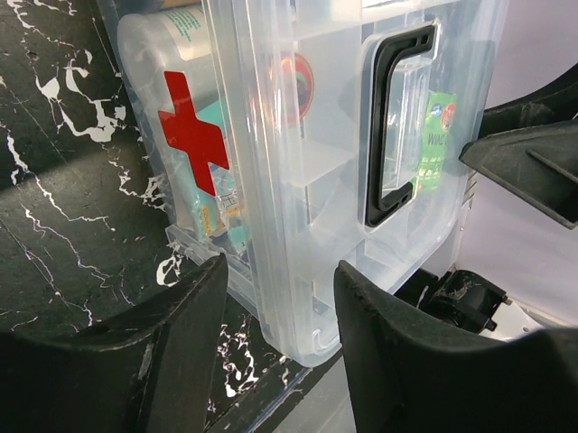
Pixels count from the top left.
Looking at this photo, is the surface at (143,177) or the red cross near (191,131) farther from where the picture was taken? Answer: surface at (143,177)
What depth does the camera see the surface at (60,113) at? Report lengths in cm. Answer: 17.3
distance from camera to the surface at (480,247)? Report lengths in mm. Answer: 750
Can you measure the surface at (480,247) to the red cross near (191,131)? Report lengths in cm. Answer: 75.5
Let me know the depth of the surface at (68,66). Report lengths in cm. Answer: 16.9
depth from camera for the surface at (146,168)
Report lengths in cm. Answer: 21.6
